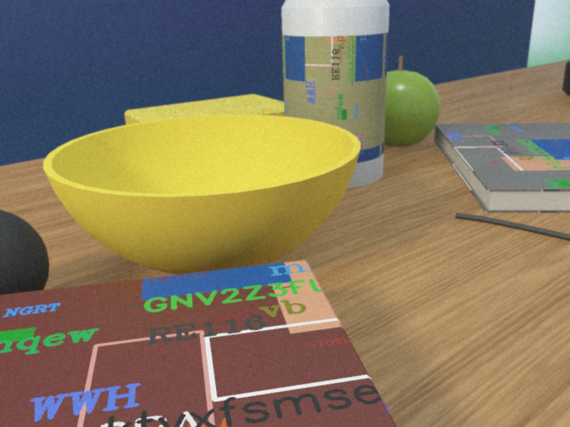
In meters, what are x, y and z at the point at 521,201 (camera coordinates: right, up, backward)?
(0.123, 0.006, -0.291)

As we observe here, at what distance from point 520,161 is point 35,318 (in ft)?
0.920

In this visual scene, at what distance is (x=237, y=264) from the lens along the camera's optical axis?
214 millimetres

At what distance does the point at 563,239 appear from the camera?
25.8 cm

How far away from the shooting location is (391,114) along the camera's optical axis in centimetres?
39.0

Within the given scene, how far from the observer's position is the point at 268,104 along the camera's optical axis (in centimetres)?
41.7

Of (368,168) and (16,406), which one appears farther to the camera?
(368,168)

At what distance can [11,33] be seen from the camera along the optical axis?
1.884ft

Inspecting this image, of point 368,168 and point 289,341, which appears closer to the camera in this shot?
point 289,341

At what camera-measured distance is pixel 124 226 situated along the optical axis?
7.68 inches

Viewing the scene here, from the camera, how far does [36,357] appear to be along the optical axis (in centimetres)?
14.2

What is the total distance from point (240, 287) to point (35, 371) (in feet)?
0.203

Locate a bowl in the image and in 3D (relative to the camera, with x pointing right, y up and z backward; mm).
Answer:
(202,168), at (-44, 24, -303)

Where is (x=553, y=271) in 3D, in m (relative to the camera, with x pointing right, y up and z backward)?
(0.110, -0.024, -0.230)

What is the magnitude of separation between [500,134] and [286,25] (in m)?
0.177

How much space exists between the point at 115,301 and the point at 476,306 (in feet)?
0.420

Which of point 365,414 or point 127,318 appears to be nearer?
point 365,414

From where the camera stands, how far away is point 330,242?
264 mm
